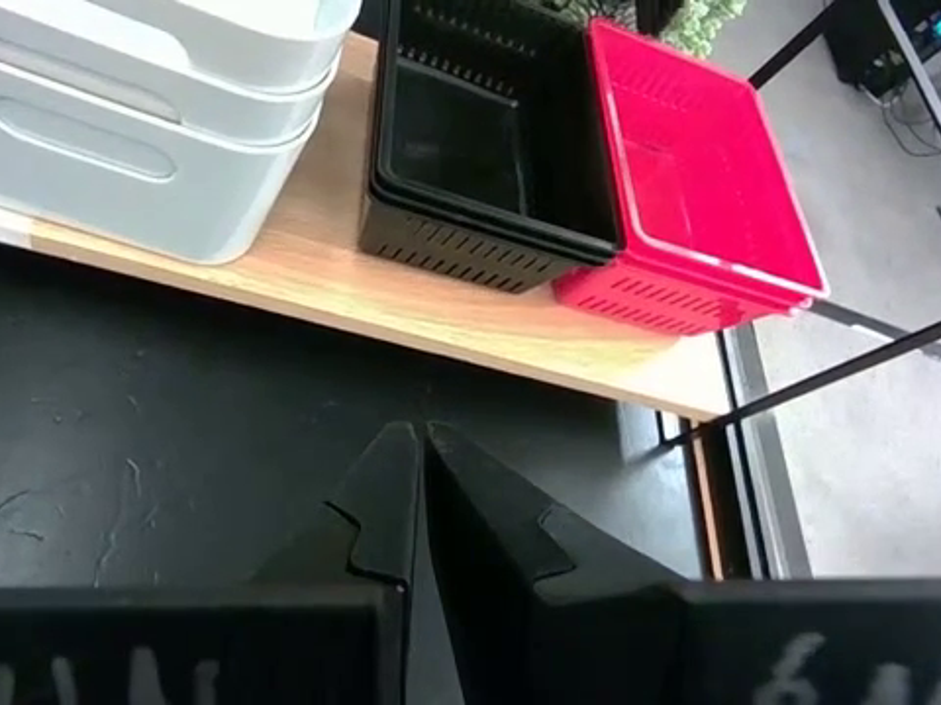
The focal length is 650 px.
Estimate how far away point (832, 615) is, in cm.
3.6
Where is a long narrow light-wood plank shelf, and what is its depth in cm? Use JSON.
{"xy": [416, 324], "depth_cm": 29.6}
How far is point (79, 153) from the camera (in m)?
0.22
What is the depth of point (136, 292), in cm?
30.8
